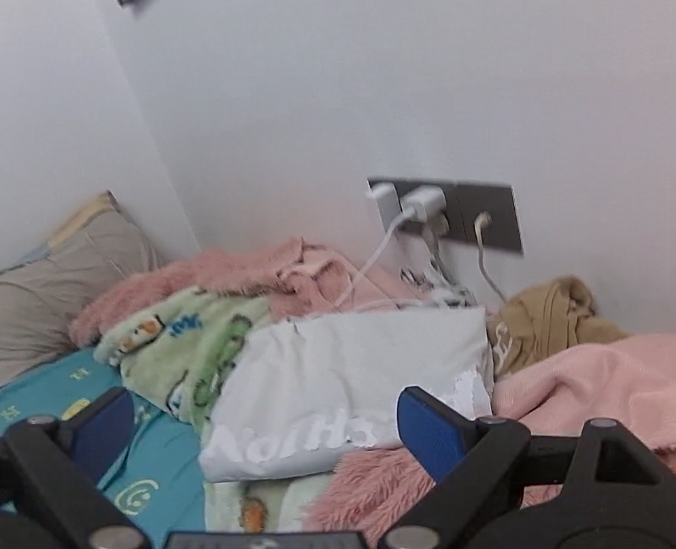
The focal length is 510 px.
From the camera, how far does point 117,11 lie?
116.6 centimetres

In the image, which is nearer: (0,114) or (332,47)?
(332,47)

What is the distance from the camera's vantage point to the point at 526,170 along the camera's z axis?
1.748ft

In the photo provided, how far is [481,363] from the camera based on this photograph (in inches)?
16.94

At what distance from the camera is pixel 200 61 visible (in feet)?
3.198

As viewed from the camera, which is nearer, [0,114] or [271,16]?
[271,16]

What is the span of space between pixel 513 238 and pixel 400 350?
230 mm

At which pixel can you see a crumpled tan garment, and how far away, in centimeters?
(551,323), 44.5 centimeters

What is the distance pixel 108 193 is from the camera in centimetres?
140.6

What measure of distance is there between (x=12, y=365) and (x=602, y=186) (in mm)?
1285

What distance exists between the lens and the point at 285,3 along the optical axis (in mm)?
685

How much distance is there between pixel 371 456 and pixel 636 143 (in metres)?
0.366

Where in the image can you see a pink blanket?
(666, 391)

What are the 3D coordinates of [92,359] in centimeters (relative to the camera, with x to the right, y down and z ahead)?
(-57.8, 20.4, 108.8)

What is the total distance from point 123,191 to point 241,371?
3.747 ft

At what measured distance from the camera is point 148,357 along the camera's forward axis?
2.813ft

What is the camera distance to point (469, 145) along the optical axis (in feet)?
1.901

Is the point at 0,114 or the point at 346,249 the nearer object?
the point at 346,249

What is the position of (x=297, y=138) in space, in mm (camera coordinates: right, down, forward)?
(-68, -238, 864)
